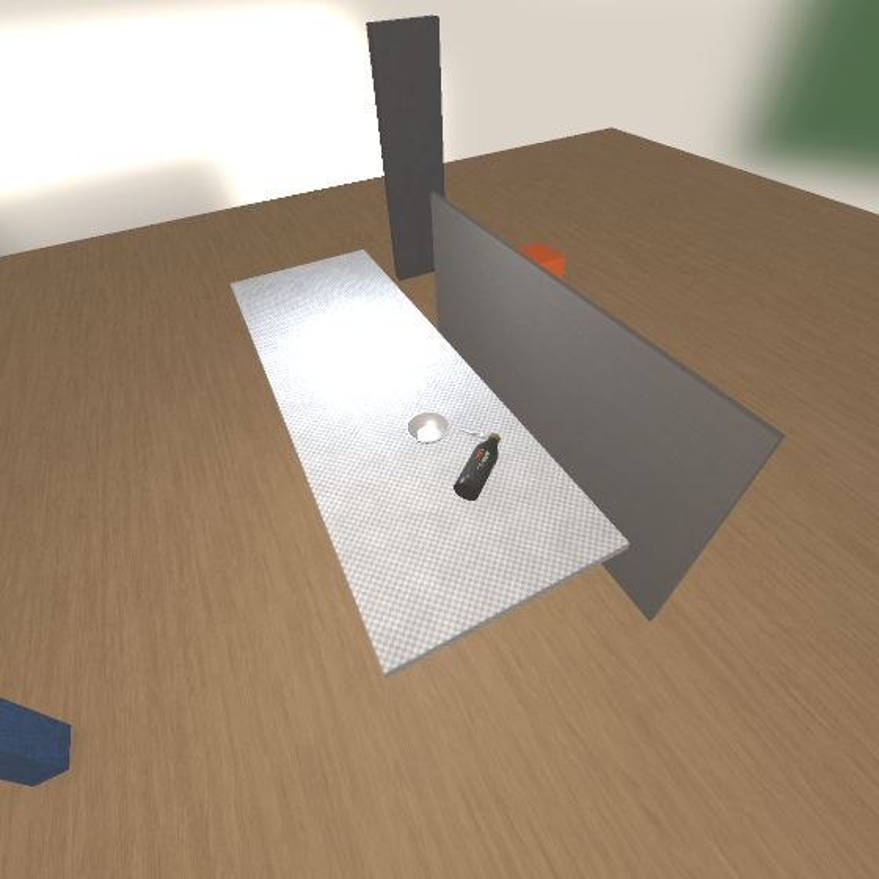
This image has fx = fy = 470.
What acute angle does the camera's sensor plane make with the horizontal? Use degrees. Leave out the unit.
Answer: 43
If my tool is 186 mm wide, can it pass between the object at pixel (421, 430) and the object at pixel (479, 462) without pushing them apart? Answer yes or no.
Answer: no
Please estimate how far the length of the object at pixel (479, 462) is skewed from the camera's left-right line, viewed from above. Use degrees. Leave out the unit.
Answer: 64
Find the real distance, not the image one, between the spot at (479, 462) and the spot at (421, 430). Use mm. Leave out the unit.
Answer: 223
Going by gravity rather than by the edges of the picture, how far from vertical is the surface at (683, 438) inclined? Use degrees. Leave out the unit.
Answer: 0
